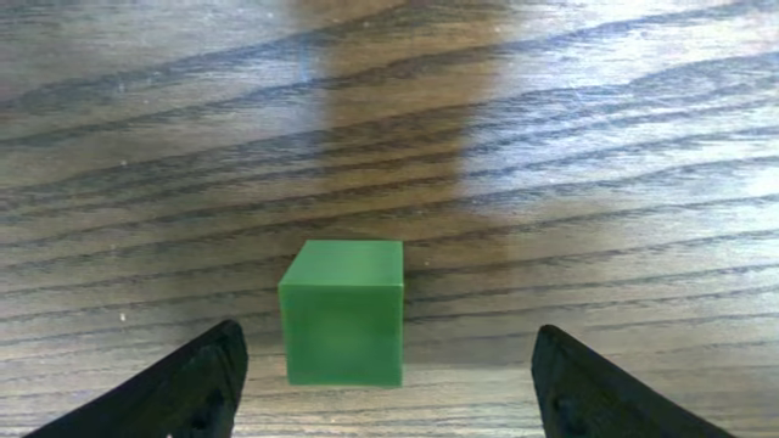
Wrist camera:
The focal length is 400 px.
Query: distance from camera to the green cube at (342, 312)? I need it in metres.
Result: 0.085 metres
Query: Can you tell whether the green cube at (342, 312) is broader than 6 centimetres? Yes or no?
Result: no
